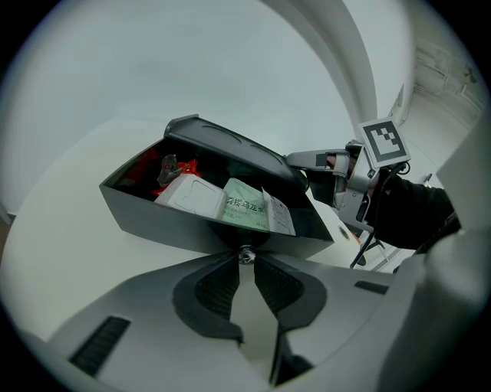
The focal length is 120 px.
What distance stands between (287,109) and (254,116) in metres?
0.178

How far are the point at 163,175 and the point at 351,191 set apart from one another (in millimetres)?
255

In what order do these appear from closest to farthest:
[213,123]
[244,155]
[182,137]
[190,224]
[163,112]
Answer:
[190,224] → [182,137] → [244,155] → [213,123] → [163,112]

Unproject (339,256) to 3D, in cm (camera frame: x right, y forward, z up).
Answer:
(24.4, 23.0, -15.9)

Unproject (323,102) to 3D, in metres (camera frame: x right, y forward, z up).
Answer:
(0.441, 0.471, 0.531)

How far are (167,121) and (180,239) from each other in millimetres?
428

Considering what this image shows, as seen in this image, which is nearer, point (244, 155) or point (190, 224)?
point (190, 224)

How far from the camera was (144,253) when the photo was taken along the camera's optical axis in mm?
85

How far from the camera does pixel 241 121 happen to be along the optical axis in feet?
1.418

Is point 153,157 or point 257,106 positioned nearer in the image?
point 153,157

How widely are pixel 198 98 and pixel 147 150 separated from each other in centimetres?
36.6

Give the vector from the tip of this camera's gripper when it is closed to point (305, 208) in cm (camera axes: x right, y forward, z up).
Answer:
(9.4, 7.2, 3.2)

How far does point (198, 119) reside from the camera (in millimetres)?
209

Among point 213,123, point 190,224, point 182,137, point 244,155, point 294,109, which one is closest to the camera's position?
point 190,224

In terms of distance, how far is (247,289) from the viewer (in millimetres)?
106

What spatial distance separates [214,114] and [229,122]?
0.210 feet

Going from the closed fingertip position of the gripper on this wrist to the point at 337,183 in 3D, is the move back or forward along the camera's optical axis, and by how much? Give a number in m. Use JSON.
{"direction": "forward", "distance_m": 0.048}

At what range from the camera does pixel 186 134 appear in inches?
5.32

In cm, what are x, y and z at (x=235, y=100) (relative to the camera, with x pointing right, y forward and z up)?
(-3.8, 36.1, 35.9)

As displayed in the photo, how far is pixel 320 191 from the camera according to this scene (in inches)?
7.82

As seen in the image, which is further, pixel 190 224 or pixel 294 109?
pixel 294 109

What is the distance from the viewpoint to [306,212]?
6.97 inches

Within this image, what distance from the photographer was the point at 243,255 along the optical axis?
0.099m

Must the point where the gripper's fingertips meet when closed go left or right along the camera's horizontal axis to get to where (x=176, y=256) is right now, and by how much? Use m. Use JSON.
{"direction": "left", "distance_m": 0.079}

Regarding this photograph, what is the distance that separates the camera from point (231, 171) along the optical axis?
0.550 feet

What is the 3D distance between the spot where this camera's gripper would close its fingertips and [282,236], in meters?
0.032

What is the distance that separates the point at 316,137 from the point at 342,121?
0.949ft
